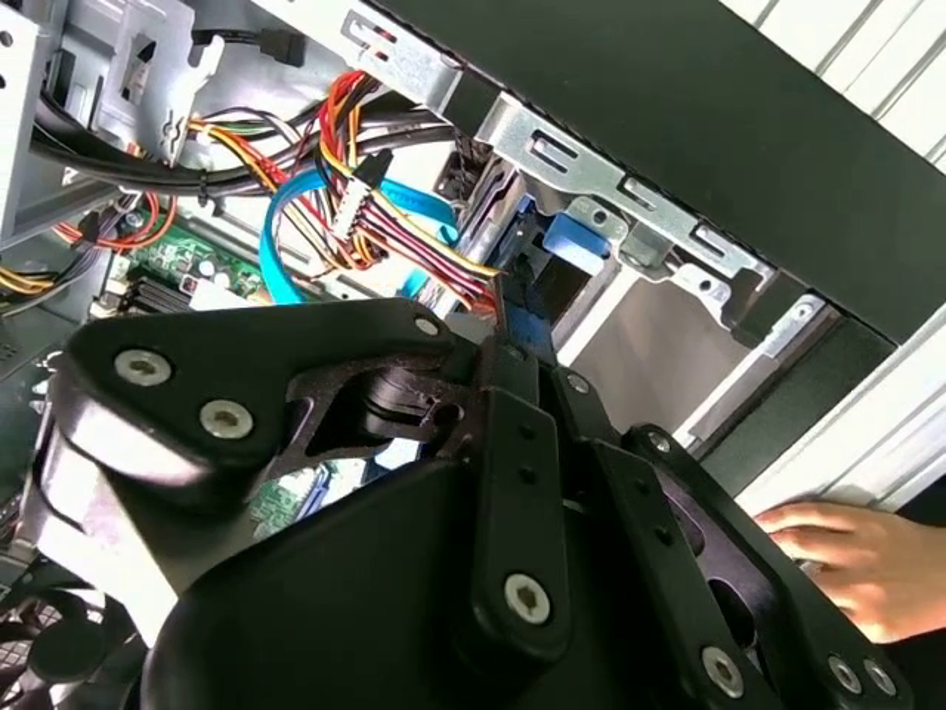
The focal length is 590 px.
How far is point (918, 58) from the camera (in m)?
0.274
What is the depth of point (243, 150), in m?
0.230
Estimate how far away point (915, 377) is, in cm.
35.4
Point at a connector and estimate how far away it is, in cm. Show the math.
Position in the image: (284, 45)
Opposite edges: (259, 40), (305, 52)
Apparent size = sqrt((305 - 259)^2 + (52 - 40)^2) = 48 px
Physical size ≈ 2.1 cm
Distance from the camera = focal length * physical size / apparent size = 590 * 2.1 / 48 = 25.8 cm
